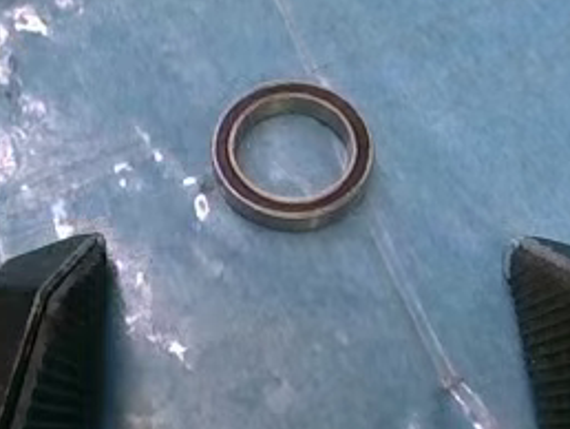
The point at (x=1, y=312) — depth? Report lengths in cm. Round it.
8 cm
The point at (x=217, y=149) — depth? Report lengths in cm. Round it.
11 cm
The point at (x=270, y=182) — depth? Report lengths in cm. Round it.
11 cm
The point at (x=36, y=158) — depth? Report lengths in cm. Round it.
11 cm
The point at (x=169, y=321) — depth? Report lengths in cm. Round it.
10 cm
